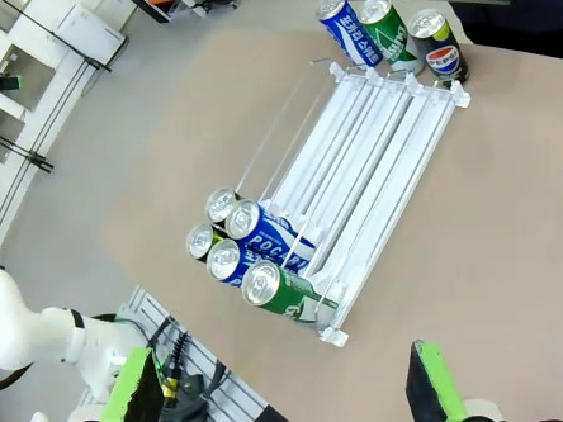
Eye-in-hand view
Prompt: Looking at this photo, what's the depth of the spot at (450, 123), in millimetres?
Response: 594 mm

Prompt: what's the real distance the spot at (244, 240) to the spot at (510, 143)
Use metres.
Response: 0.354 m

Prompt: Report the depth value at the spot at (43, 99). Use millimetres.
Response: 3933 mm

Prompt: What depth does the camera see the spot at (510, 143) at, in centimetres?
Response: 53.1 cm

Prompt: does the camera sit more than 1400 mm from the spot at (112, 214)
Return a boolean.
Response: false

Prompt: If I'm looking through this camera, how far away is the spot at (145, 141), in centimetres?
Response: 289.6 cm

